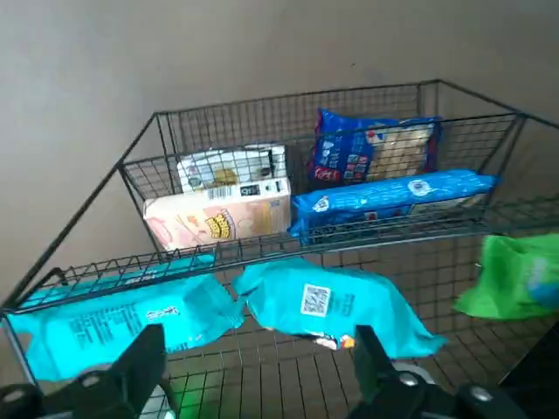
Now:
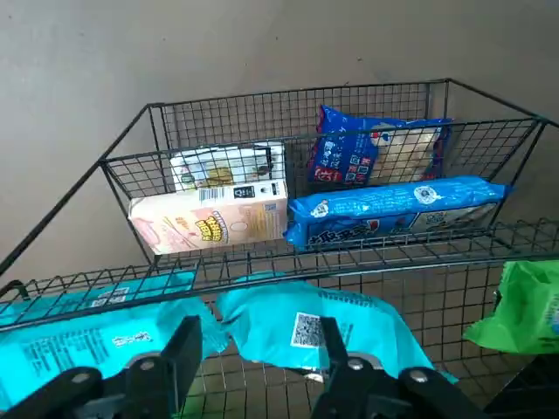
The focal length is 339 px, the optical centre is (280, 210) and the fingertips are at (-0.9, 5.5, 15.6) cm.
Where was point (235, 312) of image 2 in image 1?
[252, 286]
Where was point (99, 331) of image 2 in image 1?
[133, 306]
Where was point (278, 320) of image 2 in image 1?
[289, 291]
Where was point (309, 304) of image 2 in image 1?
[316, 277]
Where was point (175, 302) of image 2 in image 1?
[199, 279]
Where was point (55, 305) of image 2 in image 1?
[95, 285]
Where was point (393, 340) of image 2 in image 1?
[390, 309]
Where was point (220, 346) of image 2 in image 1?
[237, 323]
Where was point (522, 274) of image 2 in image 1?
[501, 247]
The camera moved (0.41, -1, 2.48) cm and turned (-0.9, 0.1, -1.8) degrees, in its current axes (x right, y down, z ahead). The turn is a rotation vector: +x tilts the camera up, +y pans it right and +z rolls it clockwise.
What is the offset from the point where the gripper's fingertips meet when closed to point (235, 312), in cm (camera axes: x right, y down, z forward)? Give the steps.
Match in image 1: (252, 286)
Lens distortion: small
Without the rotation = (252, 286) rotated by (0.9, -0.1, 1.8) degrees = (249, 280)
Parallax in y = 280 − 312 = -32 px
Pixels from centre = 280 − 210 = 70 px
Depth = (focal length × move down − pixels from centre × move ahead) / parallax = (339 × (-1) − 70 × 2.48) / (-32) = (-339 − 173.6) / (-32) = -512.6 / (-32) = 16.0 cm
Right of the camera = (x − centre x) × depth / focal length = (235 − 280) × 16.0 / 339 = -2.1 cm
Down from the camera = (y − centre y) × depth / focal length = (312 − 210) × 16.0 / 339 = 4.8 cm
From the fingertips = (right, down, depth) − fingertips = (-2.1, 4.8, 16.0) − (-0.9, 5.5, 15.6) = (-1.2, -0.7, 0.4) cm
Would closing now pinch that exact spot? maybe
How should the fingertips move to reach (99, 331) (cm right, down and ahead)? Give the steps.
Match in image 1: (133, 306)
Lens distortion: small
Without the rotation = (133, 306) rotated by (0.9, -0.1, 1.8) degrees = (130, 296)
Parallax in y = 296 − 331 = -35 px
Pixels from centre = 296 − 210 = 86 px
Depth = (focal length × move down − pixels from centre × move ahead) / parallax = (339 × (-1) − 86 × 2.48) / (-35) = (-339 − 213.28) / (-35) = -552.28 / (-35) = 15.8 cm
Right of the camera = (x − centre x) × depth / focal length = (99 − 280) × 15.8 / 339 = -8.4 cm
Down from the camera = (y − centre y) × depth / focal length = (331 − 210) × 15.8 / 339 = 5.6 cm
From the fingertips = (right, down, depth) − fingertips = (-8.4, 5.6, 15.8) − (-0.9, 5.5, 15.6) = (-7.5, 0.1, 0.2) cm
Would closing now pinch that exact spot? no
